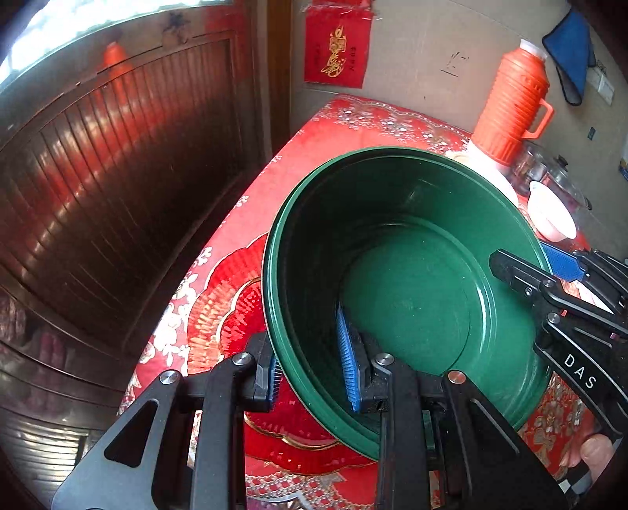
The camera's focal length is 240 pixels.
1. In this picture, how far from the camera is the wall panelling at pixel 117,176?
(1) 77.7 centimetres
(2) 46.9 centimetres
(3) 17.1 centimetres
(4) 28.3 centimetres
(4)
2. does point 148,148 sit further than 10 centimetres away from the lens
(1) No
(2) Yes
(2)
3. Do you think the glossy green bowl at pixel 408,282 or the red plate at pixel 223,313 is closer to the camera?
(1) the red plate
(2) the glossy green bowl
(2)
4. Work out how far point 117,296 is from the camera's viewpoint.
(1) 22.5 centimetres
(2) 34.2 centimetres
(2)
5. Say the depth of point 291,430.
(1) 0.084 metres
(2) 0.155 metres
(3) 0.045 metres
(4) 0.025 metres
(2)
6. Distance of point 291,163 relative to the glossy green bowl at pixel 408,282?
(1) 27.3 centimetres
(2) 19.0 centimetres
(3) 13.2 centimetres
(1)
